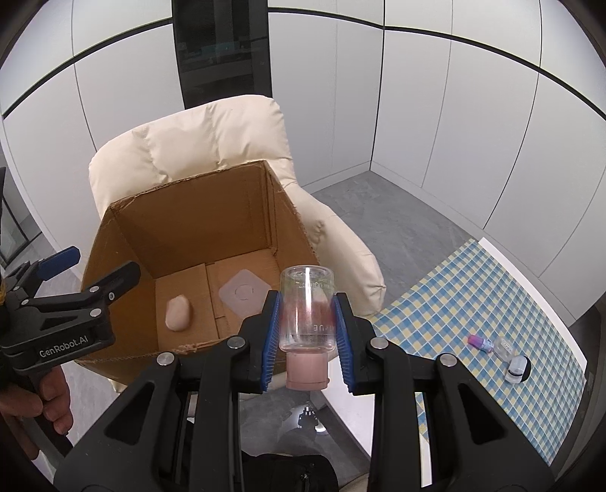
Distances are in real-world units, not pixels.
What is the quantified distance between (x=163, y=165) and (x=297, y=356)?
21.42 inches

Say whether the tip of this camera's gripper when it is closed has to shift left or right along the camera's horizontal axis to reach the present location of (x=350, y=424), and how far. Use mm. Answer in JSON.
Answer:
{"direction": "right", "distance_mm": 64}

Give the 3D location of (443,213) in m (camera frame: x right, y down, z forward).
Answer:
(0.856, -0.155, 1.245)

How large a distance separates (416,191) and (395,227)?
371mm

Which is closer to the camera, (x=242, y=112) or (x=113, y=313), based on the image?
(x=113, y=313)

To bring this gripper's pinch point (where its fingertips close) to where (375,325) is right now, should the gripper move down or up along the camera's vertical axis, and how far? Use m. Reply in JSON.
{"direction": "down", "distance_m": 0.107}

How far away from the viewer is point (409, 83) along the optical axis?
100.4 cm

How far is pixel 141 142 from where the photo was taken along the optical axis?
0.419 metres

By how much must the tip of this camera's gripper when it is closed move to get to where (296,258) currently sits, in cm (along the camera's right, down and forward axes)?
(-1.2, -0.7, 21.7)

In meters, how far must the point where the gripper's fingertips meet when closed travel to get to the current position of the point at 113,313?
0.314

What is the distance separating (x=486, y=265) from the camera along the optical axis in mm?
423

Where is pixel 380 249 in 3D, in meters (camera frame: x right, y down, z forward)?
(0.367, 0.052, 1.084)

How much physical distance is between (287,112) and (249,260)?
2.590 ft

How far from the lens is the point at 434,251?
3.479 feet

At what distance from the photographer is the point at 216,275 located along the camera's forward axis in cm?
46.9

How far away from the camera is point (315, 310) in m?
0.101

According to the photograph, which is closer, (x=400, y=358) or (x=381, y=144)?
(x=400, y=358)

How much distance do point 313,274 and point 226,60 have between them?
0.923 m

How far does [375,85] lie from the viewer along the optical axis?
3.761 feet

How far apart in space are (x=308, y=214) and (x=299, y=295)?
35.2 centimetres

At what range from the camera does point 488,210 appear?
96.6cm

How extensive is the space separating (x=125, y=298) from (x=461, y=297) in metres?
0.615

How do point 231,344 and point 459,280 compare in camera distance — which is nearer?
point 231,344

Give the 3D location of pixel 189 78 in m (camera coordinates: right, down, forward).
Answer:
(-0.412, -0.579, 0.622)

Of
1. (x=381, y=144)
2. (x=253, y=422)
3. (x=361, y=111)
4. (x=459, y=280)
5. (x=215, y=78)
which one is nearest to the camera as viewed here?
(x=459, y=280)

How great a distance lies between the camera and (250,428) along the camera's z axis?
1.819ft

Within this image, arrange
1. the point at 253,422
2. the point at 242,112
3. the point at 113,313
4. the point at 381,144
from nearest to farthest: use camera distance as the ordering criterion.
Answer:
1. the point at 113,313
2. the point at 242,112
3. the point at 253,422
4. the point at 381,144
